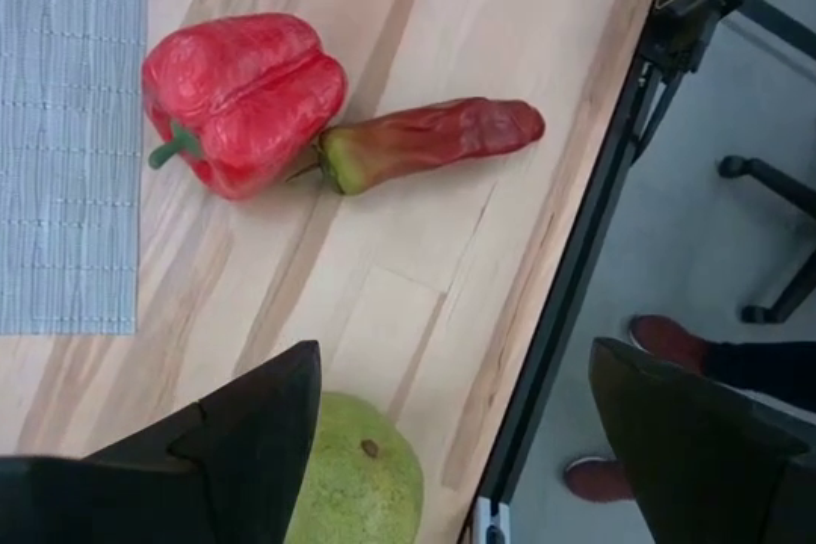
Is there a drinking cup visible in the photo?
No, there is no drinking cup visible in the photo.

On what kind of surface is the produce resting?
The produce is resting on a light wooden tabletop with darker streaks in the grain.

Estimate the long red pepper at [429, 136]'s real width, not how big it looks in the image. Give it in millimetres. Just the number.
31

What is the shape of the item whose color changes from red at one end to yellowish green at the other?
It is long and narrow, with a rounded tip.

